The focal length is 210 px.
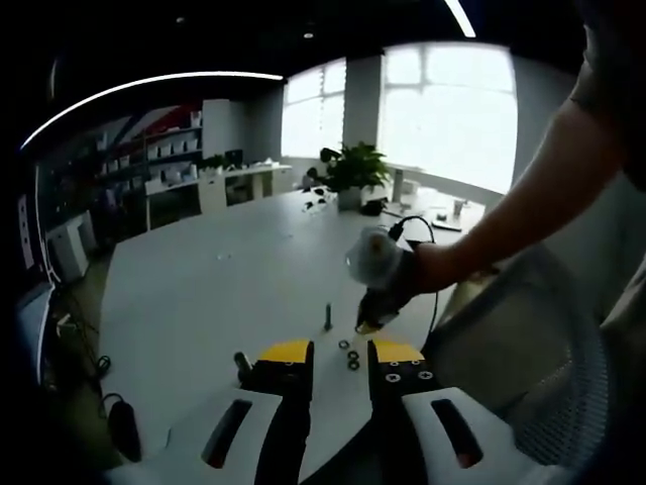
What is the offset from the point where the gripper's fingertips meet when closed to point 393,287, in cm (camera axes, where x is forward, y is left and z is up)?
(14.1, -7.3, -0.2)

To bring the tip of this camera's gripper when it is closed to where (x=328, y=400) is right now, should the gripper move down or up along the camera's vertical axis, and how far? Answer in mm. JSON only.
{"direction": "down", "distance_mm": 174}

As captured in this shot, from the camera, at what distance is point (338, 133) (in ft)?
10.061

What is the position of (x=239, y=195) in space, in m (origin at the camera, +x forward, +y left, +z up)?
(4.130, 2.090, 1.087)

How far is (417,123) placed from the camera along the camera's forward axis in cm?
221.4

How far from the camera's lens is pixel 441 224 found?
96.1cm

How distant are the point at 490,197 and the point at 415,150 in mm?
1086

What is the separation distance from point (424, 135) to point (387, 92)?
81.8 centimetres

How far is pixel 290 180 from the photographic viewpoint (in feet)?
11.337

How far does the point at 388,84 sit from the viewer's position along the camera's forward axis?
2215 mm

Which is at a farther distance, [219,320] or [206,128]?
[206,128]

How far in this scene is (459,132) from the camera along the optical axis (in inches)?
75.44

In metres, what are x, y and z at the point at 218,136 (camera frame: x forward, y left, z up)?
(4.293, 3.028, 2.778)

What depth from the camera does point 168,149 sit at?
3.384 m

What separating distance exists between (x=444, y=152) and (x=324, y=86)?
91.37 inches

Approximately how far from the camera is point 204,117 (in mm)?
3852

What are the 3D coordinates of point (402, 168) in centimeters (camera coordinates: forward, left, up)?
(252.8, -82.1, 100.2)

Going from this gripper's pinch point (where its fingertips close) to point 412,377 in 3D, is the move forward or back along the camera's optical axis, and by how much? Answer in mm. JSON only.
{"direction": "back", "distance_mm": 52}

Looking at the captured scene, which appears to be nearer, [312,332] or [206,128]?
[312,332]

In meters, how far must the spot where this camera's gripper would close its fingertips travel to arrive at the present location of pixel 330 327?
0.287

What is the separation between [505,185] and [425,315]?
227.7 centimetres

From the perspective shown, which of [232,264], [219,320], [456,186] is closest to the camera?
[219,320]

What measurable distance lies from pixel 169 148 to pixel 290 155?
9.936 ft

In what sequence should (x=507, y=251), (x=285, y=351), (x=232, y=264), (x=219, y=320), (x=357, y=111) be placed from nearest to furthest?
(x=285, y=351) → (x=507, y=251) → (x=219, y=320) → (x=232, y=264) → (x=357, y=111)

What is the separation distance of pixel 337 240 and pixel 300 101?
3.848 m

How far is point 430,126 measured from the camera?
212.2 centimetres
